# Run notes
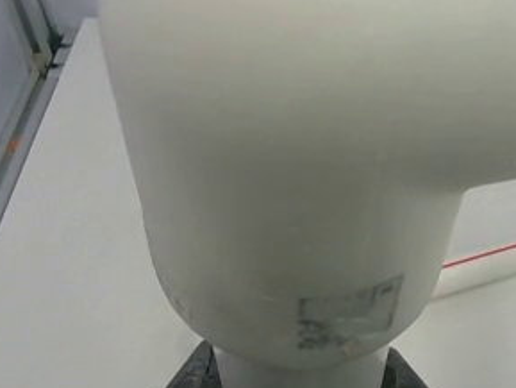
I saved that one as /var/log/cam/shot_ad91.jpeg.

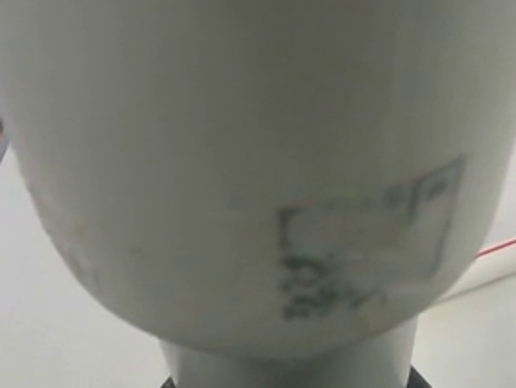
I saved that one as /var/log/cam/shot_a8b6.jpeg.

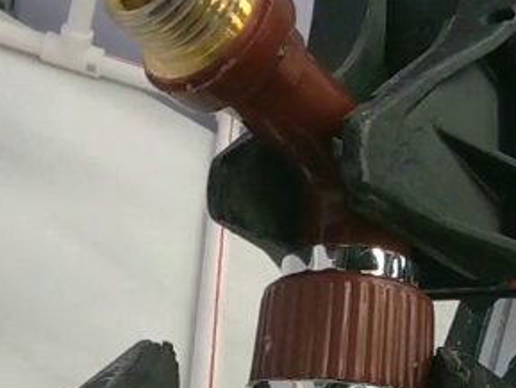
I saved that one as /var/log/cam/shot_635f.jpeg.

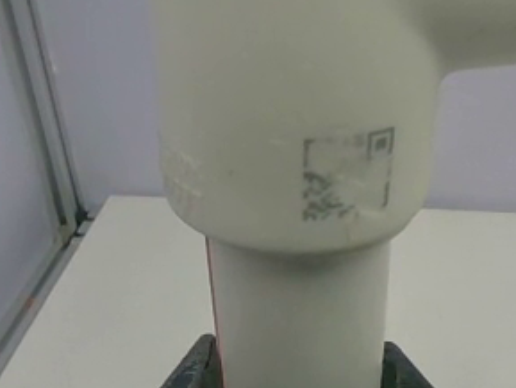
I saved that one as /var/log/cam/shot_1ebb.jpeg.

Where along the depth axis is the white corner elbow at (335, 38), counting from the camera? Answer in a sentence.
In this image, the depth of the white corner elbow at (335, 38) is roughly 7.1 cm.
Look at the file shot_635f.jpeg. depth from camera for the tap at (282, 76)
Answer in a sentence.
The distance from the camera to the tap at (282, 76) is 12.6 cm.
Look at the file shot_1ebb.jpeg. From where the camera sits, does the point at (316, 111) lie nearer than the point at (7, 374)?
yep
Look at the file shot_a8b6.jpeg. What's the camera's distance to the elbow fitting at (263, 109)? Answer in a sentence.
As far as I can tell, the elbow fitting at (263, 109) is 4.8 cm from the camera.
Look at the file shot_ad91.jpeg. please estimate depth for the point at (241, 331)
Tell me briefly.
The scene depth at the point at (241, 331) is 8.8 cm.
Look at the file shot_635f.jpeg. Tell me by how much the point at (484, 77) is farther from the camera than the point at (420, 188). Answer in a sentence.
The point at (484, 77) is farther from the camera than the point at (420, 188) by 3.9 cm.
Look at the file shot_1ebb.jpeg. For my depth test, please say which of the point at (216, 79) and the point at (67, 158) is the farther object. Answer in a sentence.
Of the point at (216, 79) and the point at (67, 158), the camera is farther from the point at (67, 158).
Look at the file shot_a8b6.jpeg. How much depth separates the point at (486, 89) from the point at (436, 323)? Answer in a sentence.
The point at (436, 323) is more remote from the camera than the point at (486, 89) by 37.7 cm.
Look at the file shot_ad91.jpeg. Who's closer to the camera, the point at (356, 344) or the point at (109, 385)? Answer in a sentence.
Between the point at (356, 344) and the point at (109, 385), the lens is nearest to the point at (356, 344).
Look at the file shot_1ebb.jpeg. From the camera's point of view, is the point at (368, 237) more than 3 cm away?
yep
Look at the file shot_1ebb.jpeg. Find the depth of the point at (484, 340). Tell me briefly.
The depth of the point at (484, 340) is 53.8 cm.
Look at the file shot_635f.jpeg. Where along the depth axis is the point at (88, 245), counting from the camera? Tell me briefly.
The scene depth at the point at (88, 245) is 62.2 cm.
